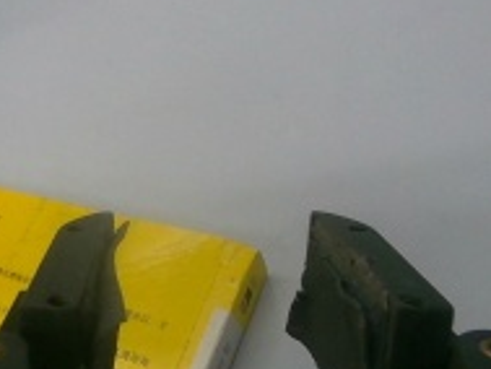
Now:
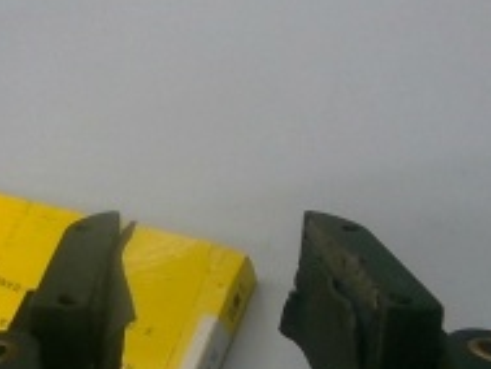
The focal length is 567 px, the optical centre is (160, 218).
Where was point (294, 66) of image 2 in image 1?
[303, 62]
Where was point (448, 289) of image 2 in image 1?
[456, 283]
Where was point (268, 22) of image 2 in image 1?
[277, 17]
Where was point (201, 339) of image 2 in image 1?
[214, 332]
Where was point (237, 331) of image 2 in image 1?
[249, 324]
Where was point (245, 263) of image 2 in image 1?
[257, 258]
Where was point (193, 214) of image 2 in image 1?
[204, 209]
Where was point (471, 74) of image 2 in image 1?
[479, 69]
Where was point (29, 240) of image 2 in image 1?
[44, 236]
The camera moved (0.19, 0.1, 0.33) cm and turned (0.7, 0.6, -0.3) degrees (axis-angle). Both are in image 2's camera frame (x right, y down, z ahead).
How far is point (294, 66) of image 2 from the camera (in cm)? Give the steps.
Match in image 1: (303, 62)
Lens distortion: small
Corrected for the turn = (303, 62) rotated by (-0.7, -0.6, 0.3) degrees = (297, 71)
Shift in y = 71 - 66 = 5 px, too small to triangulate
Estimated depth ≈ 21.1 cm
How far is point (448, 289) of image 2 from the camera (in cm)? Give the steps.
Match in image 1: (456, 283)
Lens distortion: small
Corrected for the turn = (456, 283) rotated by (-0.7, -0.6, 0.3) degrees = (449, 291)
Shift in y = 291 - 289 = 2 px, too small to triangulate
Estimated depth ≈ 14.4 cm
